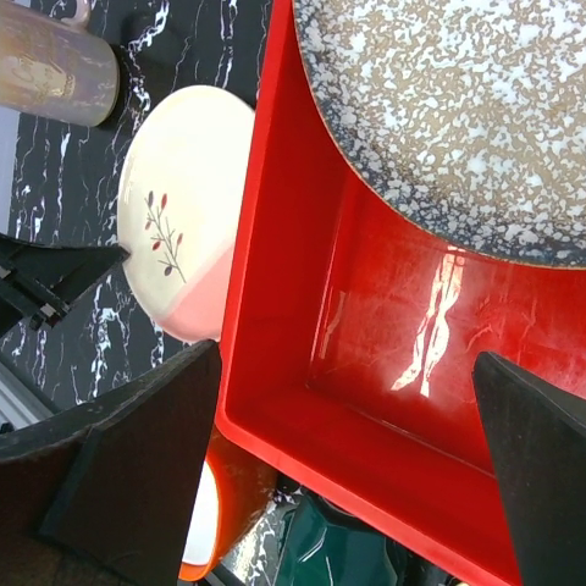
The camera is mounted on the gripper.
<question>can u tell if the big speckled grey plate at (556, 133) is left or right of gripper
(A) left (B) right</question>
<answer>(B) right</answer>
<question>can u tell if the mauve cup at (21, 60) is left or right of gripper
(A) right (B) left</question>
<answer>(B) left</answer>
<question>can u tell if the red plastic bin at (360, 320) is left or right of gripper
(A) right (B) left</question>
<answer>(A) right</answer>
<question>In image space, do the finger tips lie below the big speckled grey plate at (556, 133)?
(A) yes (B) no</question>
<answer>(A) yes</answer>
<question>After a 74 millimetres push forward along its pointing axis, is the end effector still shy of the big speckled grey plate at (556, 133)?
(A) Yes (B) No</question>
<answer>(A) Yes</answer>
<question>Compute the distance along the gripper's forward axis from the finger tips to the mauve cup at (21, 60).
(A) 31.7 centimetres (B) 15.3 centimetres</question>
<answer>(A) 31.7 centimetres</answer>
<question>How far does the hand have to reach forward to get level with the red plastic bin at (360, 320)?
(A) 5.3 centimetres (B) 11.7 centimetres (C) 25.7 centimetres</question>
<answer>(B) 11.7 centimetres</answer>
